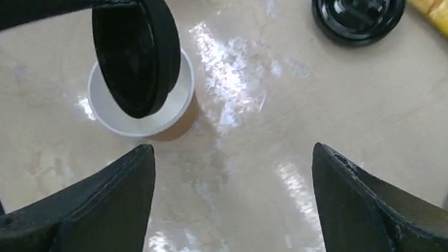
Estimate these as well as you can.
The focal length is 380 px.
Could a small rightward step, from the camera's view, help line the gripper up with the kraft cup located at (172, 122)? Answer: no
With y measured downward from the top of the image, whose center has the lower y number, the kraft cup located at (172, 122) or the round black lid located at (135, 37)? Answer: the round black lid
